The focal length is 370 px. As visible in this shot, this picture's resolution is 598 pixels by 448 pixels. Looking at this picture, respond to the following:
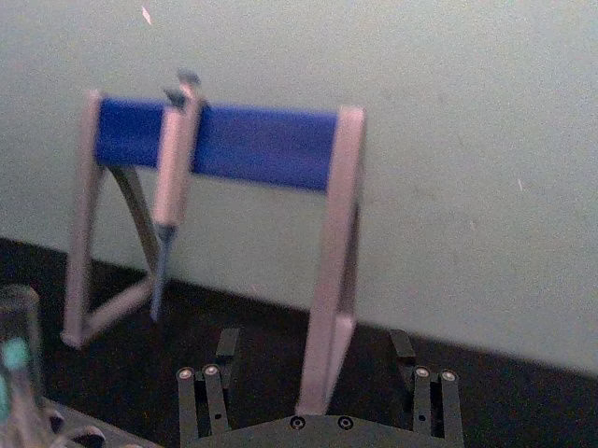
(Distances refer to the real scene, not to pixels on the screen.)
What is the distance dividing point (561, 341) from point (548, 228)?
138mm

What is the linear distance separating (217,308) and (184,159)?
0.793 feet

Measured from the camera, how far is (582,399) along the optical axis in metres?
0.378

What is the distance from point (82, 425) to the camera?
0.785 feet

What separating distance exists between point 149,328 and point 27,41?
1.439ft

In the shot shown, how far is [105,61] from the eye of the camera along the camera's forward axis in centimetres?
48.7

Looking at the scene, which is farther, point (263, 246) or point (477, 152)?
point (263, 246)

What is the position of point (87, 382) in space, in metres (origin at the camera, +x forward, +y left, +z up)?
(0.367, 0.211, -0.159)

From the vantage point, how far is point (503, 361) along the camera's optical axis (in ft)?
1.391

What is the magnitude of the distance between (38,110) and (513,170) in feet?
2.129

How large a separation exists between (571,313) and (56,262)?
2.372ft

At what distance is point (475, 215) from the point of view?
40.5 cm

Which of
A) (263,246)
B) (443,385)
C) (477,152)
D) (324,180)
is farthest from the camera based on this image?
(263,246)

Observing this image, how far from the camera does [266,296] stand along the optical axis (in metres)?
0.531

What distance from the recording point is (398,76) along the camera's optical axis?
385 mm

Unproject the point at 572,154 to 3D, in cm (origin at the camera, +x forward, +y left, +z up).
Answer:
(36.0, -27.2, 6.9)

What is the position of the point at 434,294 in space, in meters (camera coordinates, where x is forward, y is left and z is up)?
(0.448, -0.169, -0.086)

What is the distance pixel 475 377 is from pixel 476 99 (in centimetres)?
29.7

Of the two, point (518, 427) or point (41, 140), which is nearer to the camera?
point (518, 427)

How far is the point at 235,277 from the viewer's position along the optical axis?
53.7 cm

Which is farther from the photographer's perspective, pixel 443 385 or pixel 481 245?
pixel 481 245

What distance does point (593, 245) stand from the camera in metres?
0.379

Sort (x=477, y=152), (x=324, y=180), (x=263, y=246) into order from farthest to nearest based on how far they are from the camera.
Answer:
(x=263, y=246), (x=477, y=152), (x=324, y=180)
